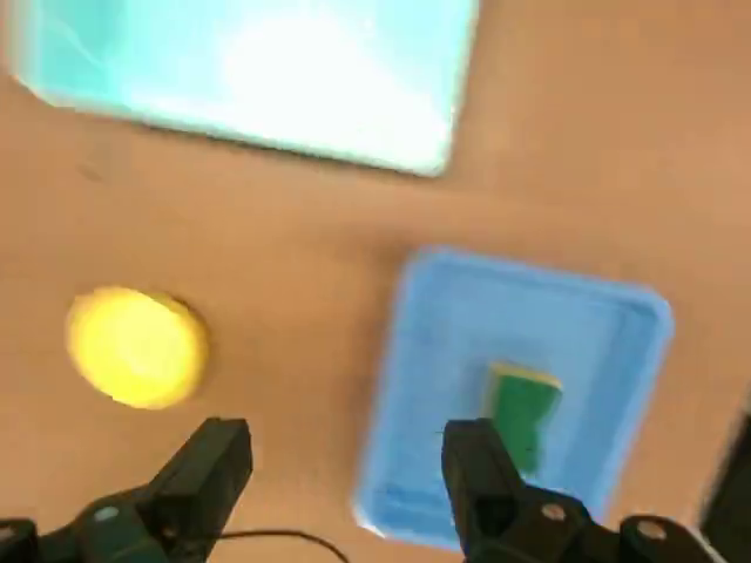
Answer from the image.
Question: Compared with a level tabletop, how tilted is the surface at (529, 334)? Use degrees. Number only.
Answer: 1

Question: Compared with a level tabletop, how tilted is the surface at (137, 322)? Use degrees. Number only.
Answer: 1

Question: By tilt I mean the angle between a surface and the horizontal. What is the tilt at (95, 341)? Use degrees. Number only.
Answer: 57

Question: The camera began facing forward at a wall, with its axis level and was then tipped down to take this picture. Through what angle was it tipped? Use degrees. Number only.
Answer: 76

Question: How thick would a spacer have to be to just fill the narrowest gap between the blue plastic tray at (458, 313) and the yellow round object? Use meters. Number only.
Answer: 0.181

